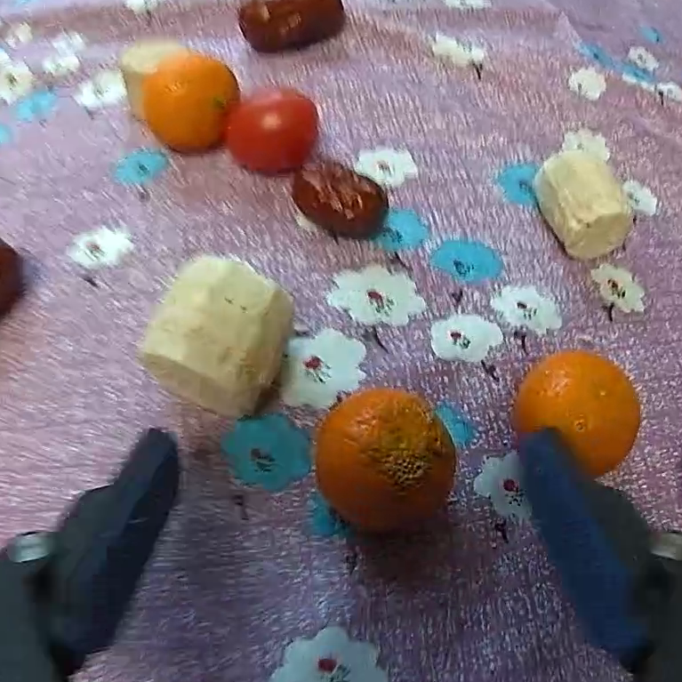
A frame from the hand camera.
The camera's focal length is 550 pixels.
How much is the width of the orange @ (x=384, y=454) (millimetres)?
Approximately 31 mm.

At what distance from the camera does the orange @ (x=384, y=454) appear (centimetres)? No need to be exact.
Approximately 11 cm.

